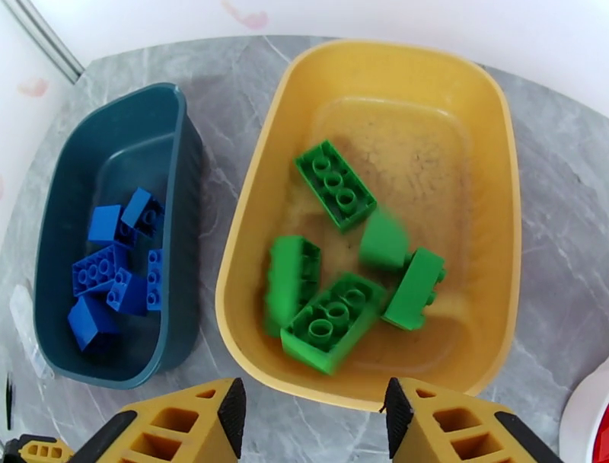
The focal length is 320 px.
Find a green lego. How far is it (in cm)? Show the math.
Position in the image: (343, 195)
Opposite edges: (318, 197), (353, 172)
Size in the image = sqrt((353 - 318)^2 + (197 - 172)^2) = 43 px
True size: about 3.0 cm
Distance from the camera = focal length * true size / size in the image = 320 * 3.0 / 43 = 22.3 cm
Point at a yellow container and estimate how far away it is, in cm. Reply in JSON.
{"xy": [417, 118], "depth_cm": 25.3}
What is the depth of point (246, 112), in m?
0.29
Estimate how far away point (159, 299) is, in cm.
21.8
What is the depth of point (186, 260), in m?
0.21
